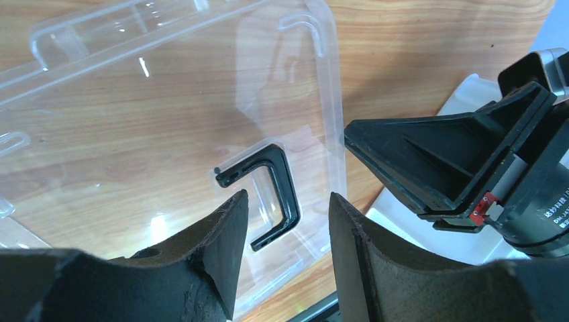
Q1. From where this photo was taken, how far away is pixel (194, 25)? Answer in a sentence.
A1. I'd estimate 5.0 inches.

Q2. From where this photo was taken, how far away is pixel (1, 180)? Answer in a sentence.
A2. I'd estimate 4.5 inches.

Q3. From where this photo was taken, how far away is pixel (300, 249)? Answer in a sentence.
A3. I'd estimate 11.1 inches.

